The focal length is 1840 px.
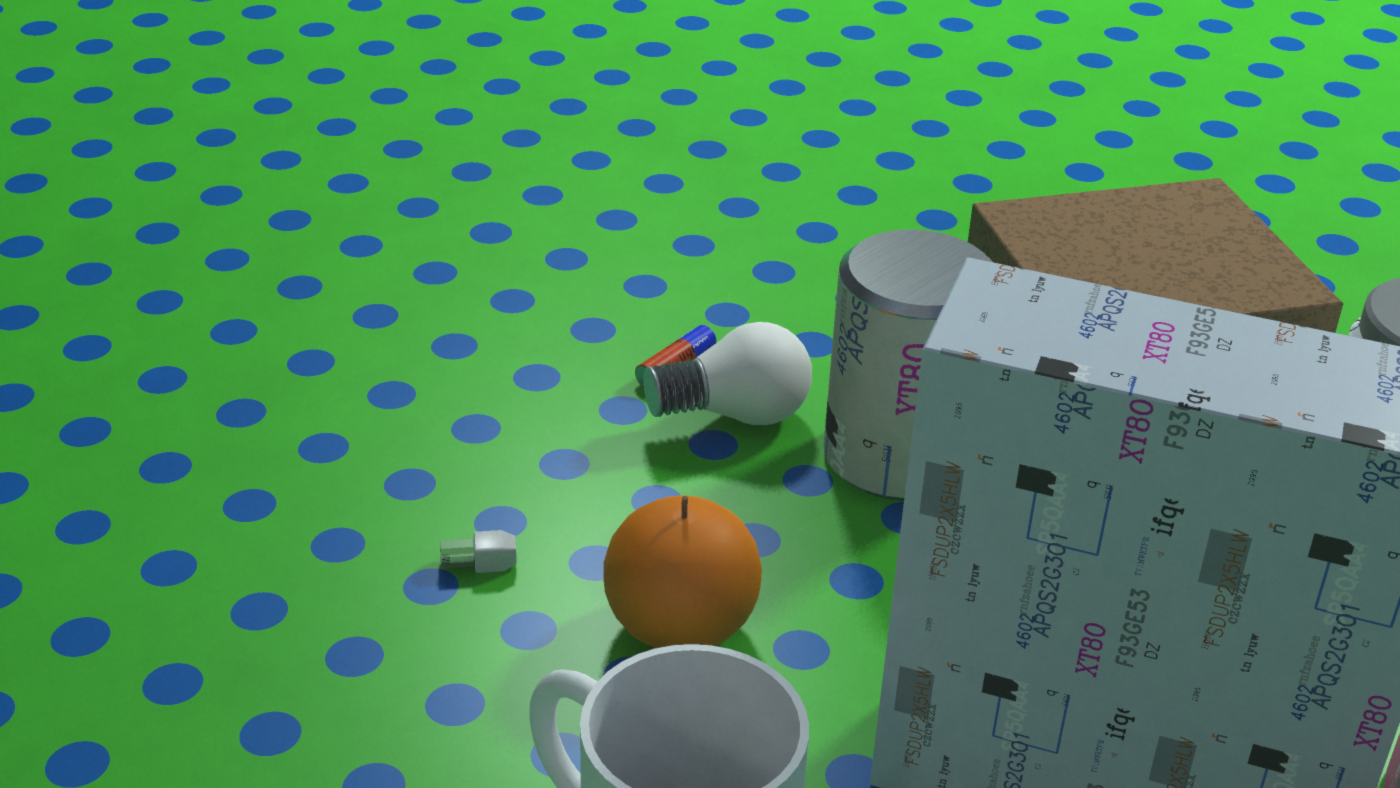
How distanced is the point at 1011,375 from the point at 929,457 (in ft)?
0.153

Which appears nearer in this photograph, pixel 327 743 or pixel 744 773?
pixel 744 773

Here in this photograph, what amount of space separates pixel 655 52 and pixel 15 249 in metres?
0.451

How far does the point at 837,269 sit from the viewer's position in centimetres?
104.2

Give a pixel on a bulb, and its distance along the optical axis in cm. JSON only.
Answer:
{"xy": [736, 377], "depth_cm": 88.8}

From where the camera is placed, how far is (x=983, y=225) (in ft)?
3.150

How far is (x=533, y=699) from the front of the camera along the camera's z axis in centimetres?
67.1

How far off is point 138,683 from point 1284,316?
557mm

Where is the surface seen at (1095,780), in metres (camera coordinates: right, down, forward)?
(0.147, 0.144, 0.683)

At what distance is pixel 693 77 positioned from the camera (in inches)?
48.71

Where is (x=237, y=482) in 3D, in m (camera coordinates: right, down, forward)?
(-0.219, 0.042, 0.870)

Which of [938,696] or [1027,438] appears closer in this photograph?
[1027,438]

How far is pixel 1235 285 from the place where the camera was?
91.1cm

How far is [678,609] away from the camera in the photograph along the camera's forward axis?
0.748m

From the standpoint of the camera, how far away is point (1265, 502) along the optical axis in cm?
59.2

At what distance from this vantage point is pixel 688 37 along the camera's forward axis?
1289 mm

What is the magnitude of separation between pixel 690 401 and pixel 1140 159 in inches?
16.43
